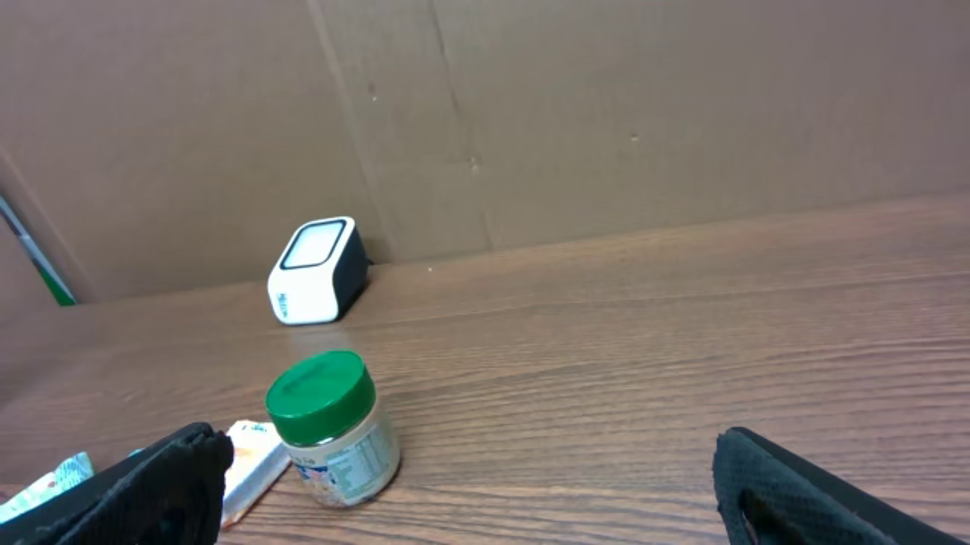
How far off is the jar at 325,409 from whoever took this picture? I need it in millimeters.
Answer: ~291 millimeters.
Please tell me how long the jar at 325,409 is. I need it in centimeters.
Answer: ~10.0 centimeters.
